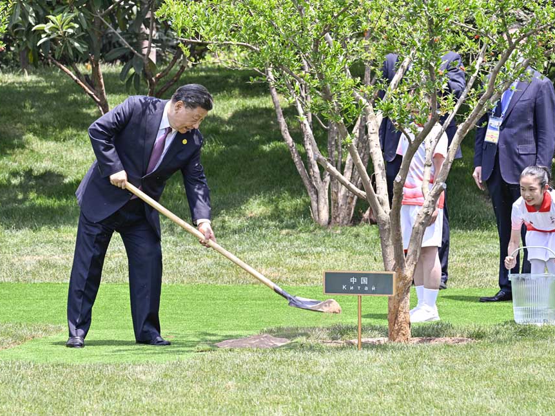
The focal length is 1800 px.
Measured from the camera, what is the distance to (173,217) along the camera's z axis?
11906mm

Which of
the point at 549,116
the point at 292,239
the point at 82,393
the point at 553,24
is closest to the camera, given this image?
the point at 82,393

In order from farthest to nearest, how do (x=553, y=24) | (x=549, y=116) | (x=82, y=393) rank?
(x=549, y=116), (x=553, y=24), (x=82, y=393)

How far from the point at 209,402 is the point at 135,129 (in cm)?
374

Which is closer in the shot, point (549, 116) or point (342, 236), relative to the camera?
point (549, 116)

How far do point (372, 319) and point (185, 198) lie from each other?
49.3 feet

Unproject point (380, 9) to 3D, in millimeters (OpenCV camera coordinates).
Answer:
(627, -1205, 10963)

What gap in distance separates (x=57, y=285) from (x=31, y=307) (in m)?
2.81

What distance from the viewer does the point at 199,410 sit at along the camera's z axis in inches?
323

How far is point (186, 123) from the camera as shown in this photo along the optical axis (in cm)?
1170

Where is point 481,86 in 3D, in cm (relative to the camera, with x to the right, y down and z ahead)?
(133, -79, 1175)

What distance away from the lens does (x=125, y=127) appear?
11.9 metres

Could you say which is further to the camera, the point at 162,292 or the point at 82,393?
the point at 162,292

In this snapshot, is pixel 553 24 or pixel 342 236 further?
pixel 342 236

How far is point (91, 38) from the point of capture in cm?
2543

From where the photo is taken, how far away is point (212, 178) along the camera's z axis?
31002 mm

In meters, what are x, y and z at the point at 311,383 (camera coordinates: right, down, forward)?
(0.17, 0.89, 9.14)

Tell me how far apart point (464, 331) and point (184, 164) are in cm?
224

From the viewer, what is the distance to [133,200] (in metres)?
12.1

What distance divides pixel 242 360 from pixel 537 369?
1.71 meters

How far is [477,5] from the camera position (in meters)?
9.79

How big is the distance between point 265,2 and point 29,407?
3525 millimetres

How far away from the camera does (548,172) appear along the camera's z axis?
14.4m
